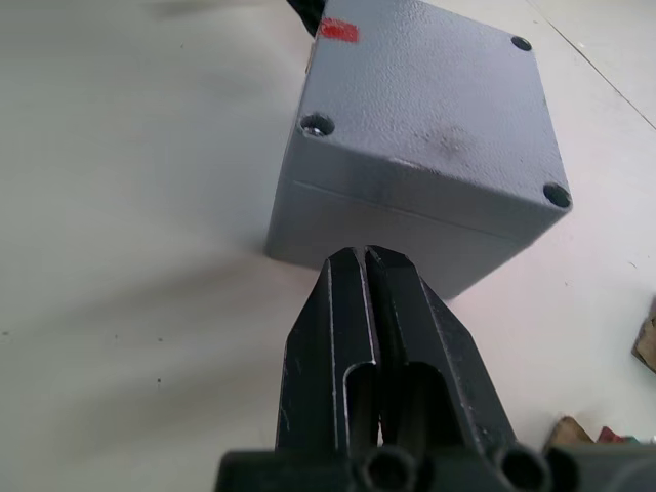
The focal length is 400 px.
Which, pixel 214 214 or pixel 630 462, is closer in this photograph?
pixel 630 462

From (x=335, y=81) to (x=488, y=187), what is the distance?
0.149 ft

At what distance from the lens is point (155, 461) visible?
0.095 m

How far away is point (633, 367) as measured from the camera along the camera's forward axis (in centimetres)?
14.2

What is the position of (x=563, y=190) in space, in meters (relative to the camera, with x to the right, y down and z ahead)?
(0.059, -0.013, 0.100)

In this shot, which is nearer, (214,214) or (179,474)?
(179,474)

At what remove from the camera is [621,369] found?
5.53 inches

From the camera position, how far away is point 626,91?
25.5 cm

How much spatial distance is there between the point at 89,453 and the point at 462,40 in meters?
0.154

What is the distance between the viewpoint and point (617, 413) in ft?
0.426

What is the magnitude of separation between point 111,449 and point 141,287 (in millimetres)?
42

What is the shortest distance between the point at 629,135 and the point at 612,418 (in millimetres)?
169

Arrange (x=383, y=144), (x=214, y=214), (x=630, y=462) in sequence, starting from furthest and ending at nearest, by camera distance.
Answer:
(x=214, y=214) > (x=383, y=144) > (x=630, y=462)

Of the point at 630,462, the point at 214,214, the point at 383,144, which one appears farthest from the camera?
the point at 214,214

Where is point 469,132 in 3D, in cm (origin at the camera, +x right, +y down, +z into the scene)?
(3.6, -2.8, 10.2)

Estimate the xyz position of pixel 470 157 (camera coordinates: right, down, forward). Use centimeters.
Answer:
(3.4, -2.1, 9.7)

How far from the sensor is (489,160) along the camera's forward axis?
9.8cm

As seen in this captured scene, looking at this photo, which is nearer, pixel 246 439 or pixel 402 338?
pixel 402 338

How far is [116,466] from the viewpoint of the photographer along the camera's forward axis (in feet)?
0.303

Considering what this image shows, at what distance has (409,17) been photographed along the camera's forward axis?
125 mm

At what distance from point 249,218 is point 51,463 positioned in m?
0.082

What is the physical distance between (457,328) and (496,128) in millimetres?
60

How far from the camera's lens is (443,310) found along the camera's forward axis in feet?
0.269
